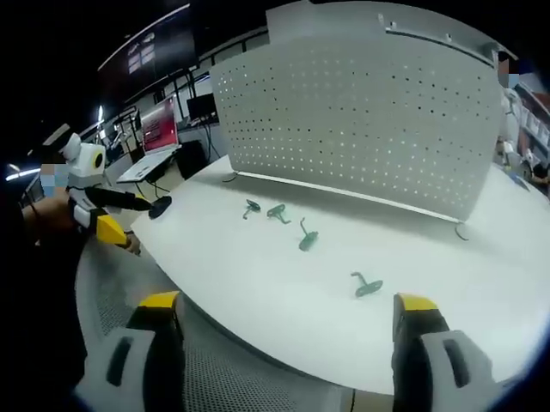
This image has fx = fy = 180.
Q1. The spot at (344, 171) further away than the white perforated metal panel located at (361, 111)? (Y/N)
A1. Y

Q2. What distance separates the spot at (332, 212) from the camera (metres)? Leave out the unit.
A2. 0.382

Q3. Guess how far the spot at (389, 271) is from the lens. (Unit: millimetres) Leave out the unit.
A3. 249

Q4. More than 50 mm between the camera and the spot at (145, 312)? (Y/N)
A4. Y

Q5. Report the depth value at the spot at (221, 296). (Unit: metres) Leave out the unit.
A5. 0.254

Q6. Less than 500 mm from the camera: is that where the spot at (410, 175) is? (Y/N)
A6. Y

